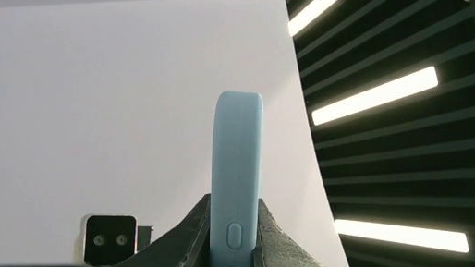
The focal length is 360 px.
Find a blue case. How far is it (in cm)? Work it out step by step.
Location: (239, 110)
Opposite edges: (209, 234), (256, 236)
Size in the image = √((256 - 209)² + (236 - 234)²) = 47 px
Actual size ≈ 1.1 cm
Distance from the camera = focal length × actual size / size in the image = 360 × 1.1 / 47 = 8.4 cm
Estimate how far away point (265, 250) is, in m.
0.09
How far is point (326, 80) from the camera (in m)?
2.79
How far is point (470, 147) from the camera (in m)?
1.80
